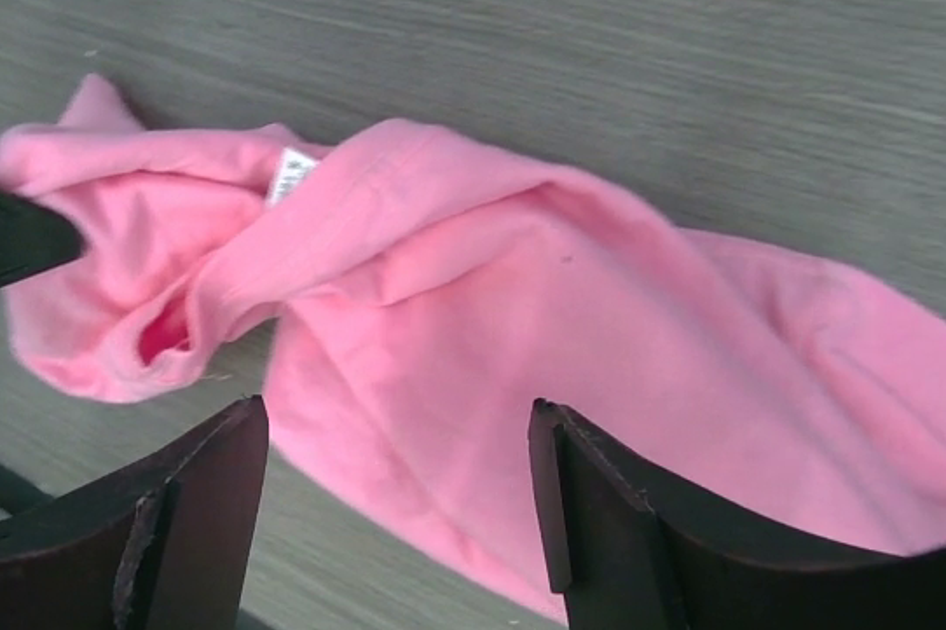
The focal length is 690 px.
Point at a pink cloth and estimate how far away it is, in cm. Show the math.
Pixel: (452, 280)
Opposite edges: (409, 541), (545, 163)
Apparent size = √((545 - 409)² + (541 - 163)²) = 402 px
Real size ≈ 13.5 cm
Distance from the camera = focal length × real size / apparent size = 690 × 13.5 / 402 = 23.2 cm
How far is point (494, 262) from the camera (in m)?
0.211
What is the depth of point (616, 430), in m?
0.199
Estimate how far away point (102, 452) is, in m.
0.336
